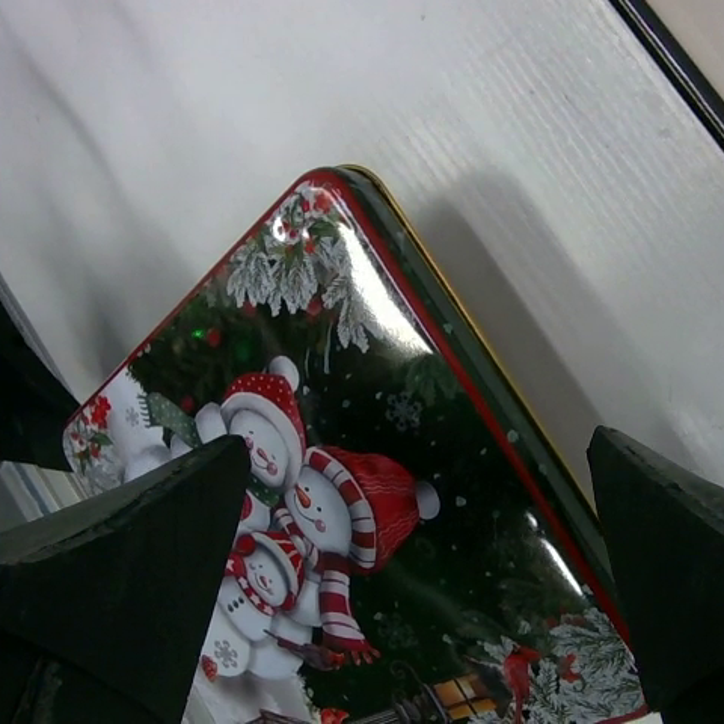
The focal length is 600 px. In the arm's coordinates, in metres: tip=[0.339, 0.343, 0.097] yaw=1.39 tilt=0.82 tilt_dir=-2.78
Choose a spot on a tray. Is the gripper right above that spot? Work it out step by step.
Tray: at (417, 576)
Where the gripper would land: (441, 430)
Gap right in the image ≈ -0.007 m
Gap up in the image ≈ -0.043 m
Image right, in the arm's axes = (cos(yaw), sin(yaw)) = (cos(1.39), sin(1.39)) = (0.180, 0.984)
Image up, in the arm's axes = (-sin(yaw), cos(yaw)) = (-0.984, 0.180)
Move = gap right × image right + gap up × image up = -0.007 × (0.180, 0.984) + (-0.043) × (-0.984, 0.180) = (0.041, -0.015) m
Target = tip + move = (0.339, 0.343) + (0.041, -0.015) = (0.380, 0.328) m
Length of the move = √(0.041² + (-0.015)²) = 0.044 m
Lined up (within 0.02 m)? 0.044 ≥ 0.02, so no
